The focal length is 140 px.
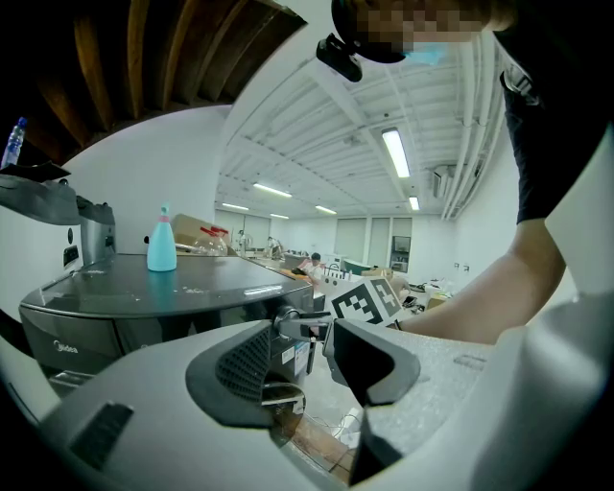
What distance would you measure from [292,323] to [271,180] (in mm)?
4390

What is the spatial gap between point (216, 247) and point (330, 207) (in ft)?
15.82

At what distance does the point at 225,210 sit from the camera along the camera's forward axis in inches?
238.29

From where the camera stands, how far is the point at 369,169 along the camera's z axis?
2719mm

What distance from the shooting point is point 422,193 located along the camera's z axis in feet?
10.38

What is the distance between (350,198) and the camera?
4.60 m

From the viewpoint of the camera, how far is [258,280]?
358 millimetres

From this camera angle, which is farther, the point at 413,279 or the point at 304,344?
the point at 413,279

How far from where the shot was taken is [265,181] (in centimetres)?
404.6

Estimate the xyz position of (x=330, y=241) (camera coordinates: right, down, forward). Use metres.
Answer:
(0.933, -0.241, 5.419)

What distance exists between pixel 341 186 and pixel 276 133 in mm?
2439

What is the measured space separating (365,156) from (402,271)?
4125 millimetres

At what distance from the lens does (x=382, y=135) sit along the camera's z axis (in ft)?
4.39

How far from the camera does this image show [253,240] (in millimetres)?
6091

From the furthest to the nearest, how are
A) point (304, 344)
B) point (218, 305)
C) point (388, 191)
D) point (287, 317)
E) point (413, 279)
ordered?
point (413, 279)
point (388, 191)
point (304, 344)
point (287, 317)
point (218, 305)

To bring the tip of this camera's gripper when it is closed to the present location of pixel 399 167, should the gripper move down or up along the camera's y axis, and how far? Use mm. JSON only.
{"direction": "up", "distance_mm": 1323}

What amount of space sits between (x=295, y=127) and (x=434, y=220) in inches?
202.65

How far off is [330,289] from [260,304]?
3.10m

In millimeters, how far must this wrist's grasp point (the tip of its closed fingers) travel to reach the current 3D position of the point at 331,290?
3227

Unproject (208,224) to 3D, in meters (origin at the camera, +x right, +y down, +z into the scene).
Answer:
(-1.057, -0.247, 1.388)

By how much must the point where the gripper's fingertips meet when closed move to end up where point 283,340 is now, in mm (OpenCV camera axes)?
(-56, 146, 164)

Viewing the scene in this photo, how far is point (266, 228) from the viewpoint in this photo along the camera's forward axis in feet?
20.17

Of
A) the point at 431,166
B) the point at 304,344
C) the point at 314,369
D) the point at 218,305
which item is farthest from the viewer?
the point at 431,166

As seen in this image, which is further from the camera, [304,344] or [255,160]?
[255,160]

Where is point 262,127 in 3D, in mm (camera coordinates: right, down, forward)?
(-683, -1896, 1827)

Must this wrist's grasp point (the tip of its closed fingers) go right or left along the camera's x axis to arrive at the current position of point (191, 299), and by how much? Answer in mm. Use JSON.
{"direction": "left", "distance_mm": 195}

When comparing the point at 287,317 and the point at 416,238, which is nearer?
the point at 287,317
